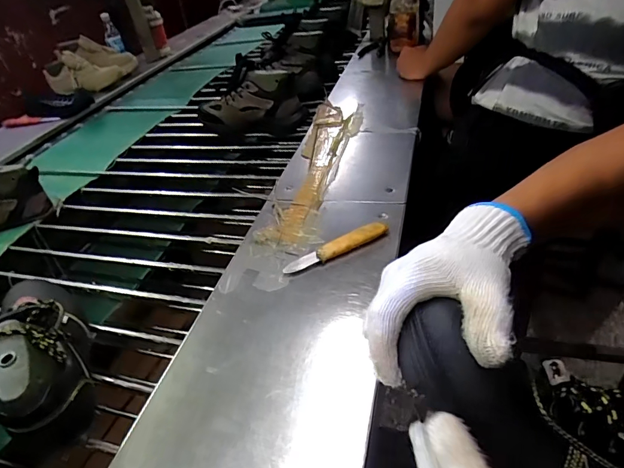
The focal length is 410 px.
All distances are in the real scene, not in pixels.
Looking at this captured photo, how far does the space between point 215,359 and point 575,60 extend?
746mm

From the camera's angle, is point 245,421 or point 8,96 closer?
point 245,421

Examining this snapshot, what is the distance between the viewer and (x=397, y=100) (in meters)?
1.051

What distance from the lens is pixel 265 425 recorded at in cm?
39.4

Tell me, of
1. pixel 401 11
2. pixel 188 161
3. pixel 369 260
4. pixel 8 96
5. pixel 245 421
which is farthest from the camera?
pixel 8 96

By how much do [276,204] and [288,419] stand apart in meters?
0.379

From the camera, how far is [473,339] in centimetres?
26.1

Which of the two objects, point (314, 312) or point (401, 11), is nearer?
point (314, 312)

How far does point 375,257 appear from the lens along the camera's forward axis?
56.7 cm

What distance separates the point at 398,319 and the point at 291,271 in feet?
0.914

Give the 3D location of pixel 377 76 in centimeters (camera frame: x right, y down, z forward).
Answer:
(18.5, -44.8, 118.5)

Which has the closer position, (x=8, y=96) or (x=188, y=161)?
(x=188, y=161)

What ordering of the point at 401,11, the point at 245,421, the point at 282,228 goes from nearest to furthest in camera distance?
the point at 245,421
the point at 282,228
the point at 401,11

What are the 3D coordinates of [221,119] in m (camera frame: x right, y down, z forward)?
(-0.223, -0.281, 1.004)

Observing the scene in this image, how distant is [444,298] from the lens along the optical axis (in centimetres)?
30.3

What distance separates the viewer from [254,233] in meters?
0.640

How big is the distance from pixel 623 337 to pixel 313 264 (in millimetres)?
1203

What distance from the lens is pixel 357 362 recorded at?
1.385 feet

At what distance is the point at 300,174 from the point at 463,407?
558 millimetres

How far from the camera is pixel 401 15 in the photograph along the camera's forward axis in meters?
1.225

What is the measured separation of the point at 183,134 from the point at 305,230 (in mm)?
627

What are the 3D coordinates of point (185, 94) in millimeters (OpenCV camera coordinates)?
(-445, -489, 1426)

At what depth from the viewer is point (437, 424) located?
10.22 inches
